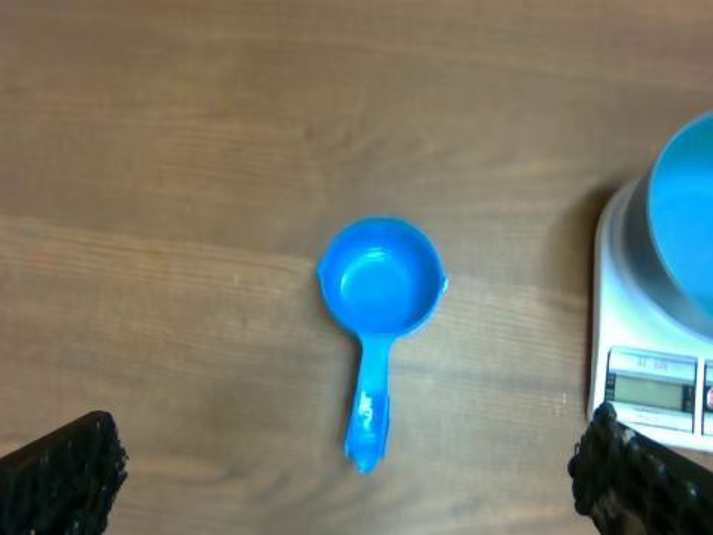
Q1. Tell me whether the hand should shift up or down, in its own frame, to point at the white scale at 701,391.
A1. down

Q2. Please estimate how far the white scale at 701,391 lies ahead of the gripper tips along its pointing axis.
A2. 21.4 centimeters

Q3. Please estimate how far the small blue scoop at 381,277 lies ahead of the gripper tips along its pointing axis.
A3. 28.2 centimeters

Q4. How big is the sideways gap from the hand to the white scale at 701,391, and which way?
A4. right by 26.0 centimeters

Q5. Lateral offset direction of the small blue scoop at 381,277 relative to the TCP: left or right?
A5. right

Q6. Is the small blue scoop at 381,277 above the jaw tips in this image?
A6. yes

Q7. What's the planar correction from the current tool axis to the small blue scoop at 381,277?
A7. right by 1.8 centimeters; down by 10.8 centimeters

